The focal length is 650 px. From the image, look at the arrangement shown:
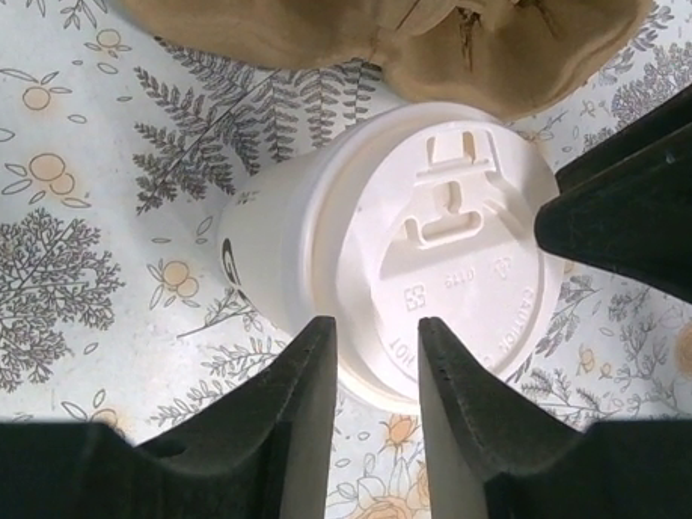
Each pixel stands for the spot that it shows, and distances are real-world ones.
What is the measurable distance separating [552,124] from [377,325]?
0.777 feet

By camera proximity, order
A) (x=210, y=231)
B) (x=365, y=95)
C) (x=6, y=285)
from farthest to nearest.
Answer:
(x=365, y=95) > (x=210, y=231) > (x=6, y=285)

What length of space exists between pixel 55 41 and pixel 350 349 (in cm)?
16.0

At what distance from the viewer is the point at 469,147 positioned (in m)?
0.17

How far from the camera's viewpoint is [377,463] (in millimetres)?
314

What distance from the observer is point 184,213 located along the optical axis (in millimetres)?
260

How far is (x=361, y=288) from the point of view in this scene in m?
0.16

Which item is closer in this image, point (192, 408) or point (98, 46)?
point (98, 46)

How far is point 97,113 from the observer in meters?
0.24

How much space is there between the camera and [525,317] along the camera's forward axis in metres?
0.19

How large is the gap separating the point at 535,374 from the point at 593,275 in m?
0.07

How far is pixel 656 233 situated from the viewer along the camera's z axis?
0.524 feet

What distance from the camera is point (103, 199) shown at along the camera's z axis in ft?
0.81

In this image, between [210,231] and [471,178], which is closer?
[471,178]

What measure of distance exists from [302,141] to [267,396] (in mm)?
199

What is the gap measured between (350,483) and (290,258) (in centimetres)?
17.9

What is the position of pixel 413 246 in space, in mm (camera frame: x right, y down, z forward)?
(18, -3, 170)

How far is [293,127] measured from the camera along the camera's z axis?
279mm

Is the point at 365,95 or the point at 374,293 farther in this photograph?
the point at 365,95

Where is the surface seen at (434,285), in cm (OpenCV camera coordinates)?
(2.4, 0.7, 17.4)

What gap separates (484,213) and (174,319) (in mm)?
139

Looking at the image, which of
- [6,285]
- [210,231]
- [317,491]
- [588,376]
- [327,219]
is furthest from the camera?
[588,376]

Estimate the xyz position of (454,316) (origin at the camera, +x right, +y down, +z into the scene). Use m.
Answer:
(0.030, 0.016, 0.179)
